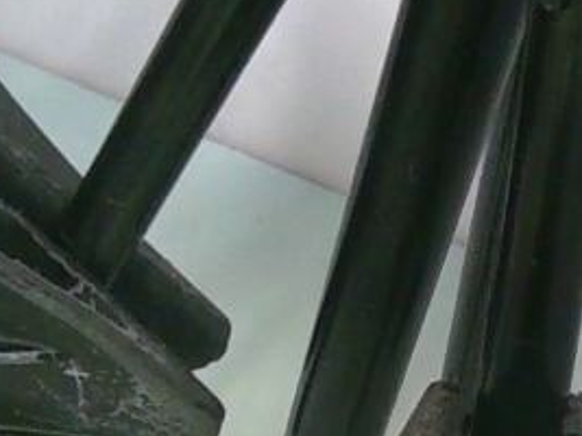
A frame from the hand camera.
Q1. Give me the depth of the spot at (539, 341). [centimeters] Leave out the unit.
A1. 12.3

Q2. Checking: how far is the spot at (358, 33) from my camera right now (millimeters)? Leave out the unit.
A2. 557

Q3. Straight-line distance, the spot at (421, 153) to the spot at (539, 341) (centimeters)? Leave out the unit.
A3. 3.9

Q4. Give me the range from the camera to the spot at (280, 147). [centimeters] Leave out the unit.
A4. 62.8

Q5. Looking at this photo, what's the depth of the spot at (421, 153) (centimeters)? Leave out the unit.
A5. 15.0

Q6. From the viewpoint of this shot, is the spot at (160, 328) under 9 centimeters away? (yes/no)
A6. No

